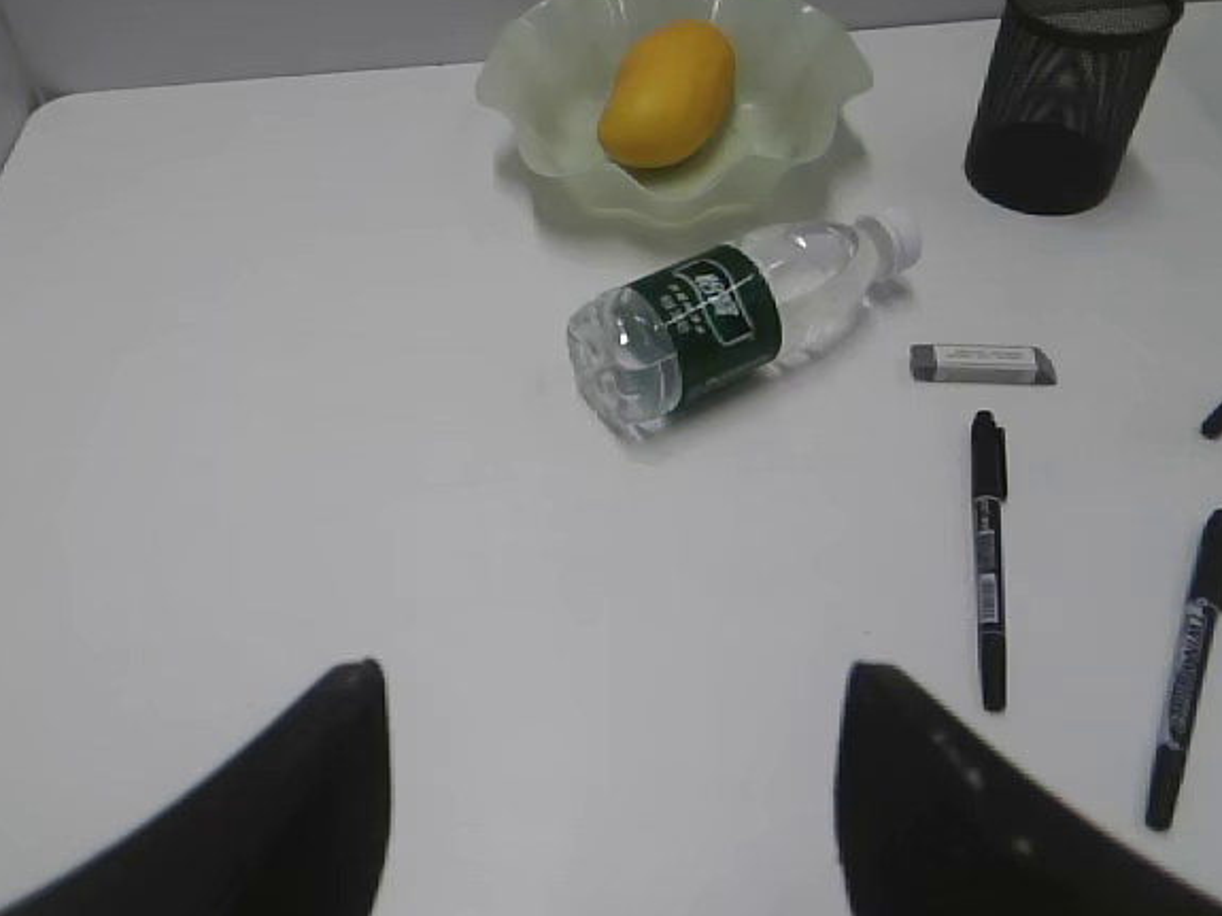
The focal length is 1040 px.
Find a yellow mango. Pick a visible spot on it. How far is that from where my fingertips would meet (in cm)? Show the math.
Where the fingertips would meet: at (610, 767), depth ≈ 12.0 cm
Yellow mango: at (668, 103), depth ≈ 55.6 cm
Ahead = object depth − fingertip depth = 55.6 − 12.0 = 43.6 cm
Right of the fingertips ≈ 4.0 cm
Down from the fingertips ≈ -22.4 cm
Distance = √(ahead² + right² + down²) = √(43.6² + 4.0² + (-22.4)²) = 49.2 cm
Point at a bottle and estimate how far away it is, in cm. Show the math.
Location: (772, 294)
Edge pixels: (720, 247), (771, 360)
Size in pixels = √((771 − 720)² + (360 − 247)²) = 124 px
Physical size ≈ 5.4 cm
Depth = focal length × physical size / size in pixels = 1040 × 5.4 / 124 = 45.3 cm
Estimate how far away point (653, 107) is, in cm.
55.5
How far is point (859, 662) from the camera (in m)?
0.385
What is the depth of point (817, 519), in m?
0.429
